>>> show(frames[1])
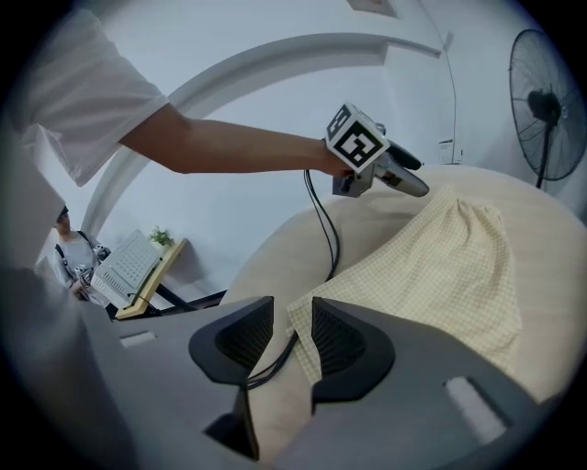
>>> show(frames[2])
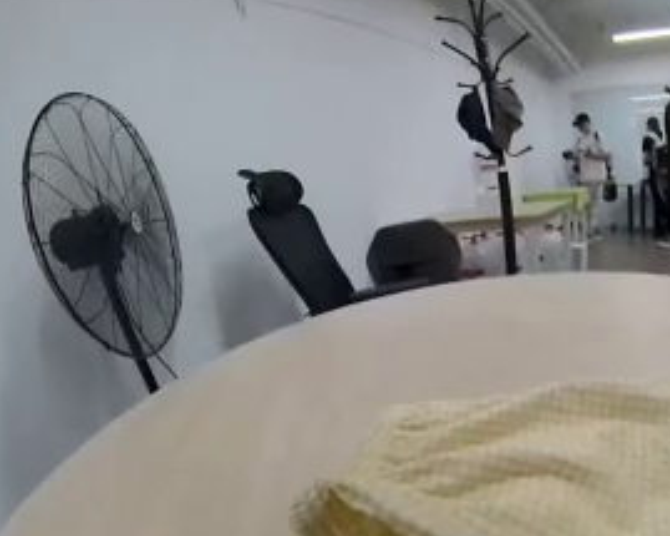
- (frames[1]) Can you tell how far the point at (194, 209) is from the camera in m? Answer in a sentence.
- The camera is 0.797m from the point at (194, 209).
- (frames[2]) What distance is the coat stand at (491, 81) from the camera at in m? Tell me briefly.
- Around 1.472m.
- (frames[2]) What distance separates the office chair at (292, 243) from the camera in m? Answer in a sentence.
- I'd estimate 1.335m.
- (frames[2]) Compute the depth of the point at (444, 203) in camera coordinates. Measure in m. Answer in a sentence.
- It's about 2.963m away.
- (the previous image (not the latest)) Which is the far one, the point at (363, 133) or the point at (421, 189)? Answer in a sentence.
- The point at (421, 189) sits farther back.
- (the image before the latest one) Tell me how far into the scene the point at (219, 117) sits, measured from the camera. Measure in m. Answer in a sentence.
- It's 0.532m away.
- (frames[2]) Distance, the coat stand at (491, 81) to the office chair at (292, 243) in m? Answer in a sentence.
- I'd say 1.044m.
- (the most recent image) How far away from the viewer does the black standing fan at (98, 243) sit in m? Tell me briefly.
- 0.976m from the camera.
